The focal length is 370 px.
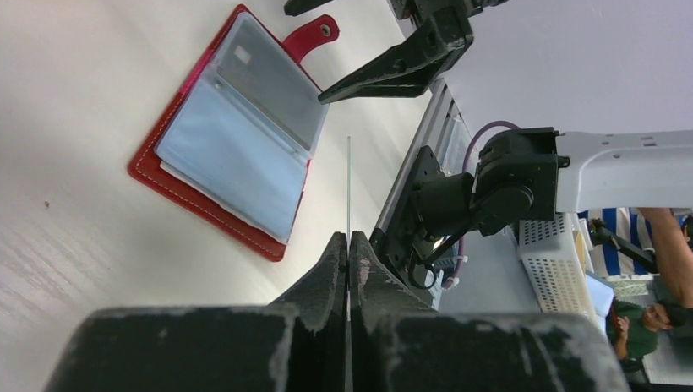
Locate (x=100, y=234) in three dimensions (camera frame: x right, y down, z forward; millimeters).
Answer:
(-108, 17, 162)

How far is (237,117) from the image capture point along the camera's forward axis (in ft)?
0.741

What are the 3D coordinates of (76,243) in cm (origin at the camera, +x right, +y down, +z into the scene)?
(-11.3, 2.0, 15.4)

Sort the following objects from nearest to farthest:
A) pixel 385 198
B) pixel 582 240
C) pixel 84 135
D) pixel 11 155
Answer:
pixel 11 155 < pixel 84 135 < pixel 385 198 < pixel 582 240

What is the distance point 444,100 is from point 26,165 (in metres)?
0.547

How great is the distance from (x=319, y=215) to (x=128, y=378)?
252 mm

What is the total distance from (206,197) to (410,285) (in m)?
0.221

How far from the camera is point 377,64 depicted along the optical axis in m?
0.232

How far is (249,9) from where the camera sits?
0.272m

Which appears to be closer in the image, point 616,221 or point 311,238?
point 311,238

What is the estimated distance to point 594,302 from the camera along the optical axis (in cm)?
77.9

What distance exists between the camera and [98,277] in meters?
0.157

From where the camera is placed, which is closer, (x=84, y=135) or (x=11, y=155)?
(x=11, y=155)

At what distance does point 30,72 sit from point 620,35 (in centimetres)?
63.9

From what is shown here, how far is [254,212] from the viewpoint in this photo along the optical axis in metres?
0.219

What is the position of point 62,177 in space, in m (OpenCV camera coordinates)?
(-0.120, -0.008, 0.156)

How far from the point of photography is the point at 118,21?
190 mm

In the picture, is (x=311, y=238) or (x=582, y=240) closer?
(x=311, y=238)

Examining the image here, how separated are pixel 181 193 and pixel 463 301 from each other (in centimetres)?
38.1

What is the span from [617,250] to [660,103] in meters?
0.940

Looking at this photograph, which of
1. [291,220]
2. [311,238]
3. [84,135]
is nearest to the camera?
[84,135]

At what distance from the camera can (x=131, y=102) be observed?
18.6cm

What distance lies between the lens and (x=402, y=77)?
25.3 centimetres
